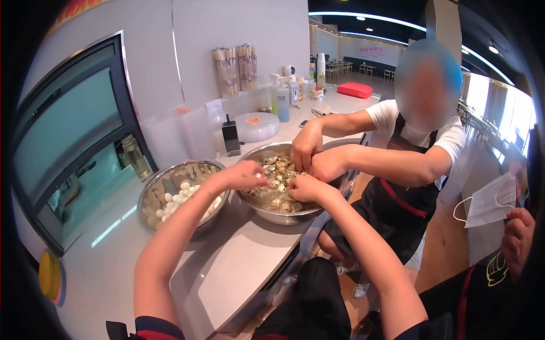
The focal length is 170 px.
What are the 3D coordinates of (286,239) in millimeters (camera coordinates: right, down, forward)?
(25, 163, 382)

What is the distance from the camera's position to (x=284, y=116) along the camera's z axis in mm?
903

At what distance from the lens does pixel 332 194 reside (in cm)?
31.3

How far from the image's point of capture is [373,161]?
0.34 meters

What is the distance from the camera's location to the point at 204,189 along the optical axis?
0.28m

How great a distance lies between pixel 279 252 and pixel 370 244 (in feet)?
0.65

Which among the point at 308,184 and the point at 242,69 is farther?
the point at 242,69

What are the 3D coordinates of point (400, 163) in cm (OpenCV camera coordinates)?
(28.0, -1.3, 32.1)

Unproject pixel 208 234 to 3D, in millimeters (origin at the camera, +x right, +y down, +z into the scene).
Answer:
(-166, 159, 381)

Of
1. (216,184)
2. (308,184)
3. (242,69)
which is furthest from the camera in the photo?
(242,69)

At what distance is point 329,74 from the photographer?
648.3 cm

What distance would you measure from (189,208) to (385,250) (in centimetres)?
32.1

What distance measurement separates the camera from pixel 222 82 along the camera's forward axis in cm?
68.0

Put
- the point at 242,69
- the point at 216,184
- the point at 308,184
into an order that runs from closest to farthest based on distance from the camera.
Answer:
the point at 216,184
the point at 308,184
the point at 242,69

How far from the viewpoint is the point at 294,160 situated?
489 millimetres

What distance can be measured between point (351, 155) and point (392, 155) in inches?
4.00

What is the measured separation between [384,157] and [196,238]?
1.570 ft

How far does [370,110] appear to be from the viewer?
1.923ft

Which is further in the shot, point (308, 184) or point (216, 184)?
point (308, 184)

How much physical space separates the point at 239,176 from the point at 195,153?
0.36m

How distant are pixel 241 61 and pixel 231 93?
189 mm

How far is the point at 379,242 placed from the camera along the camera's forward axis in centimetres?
22.7

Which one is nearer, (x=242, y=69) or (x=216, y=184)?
(x=216, y=184)
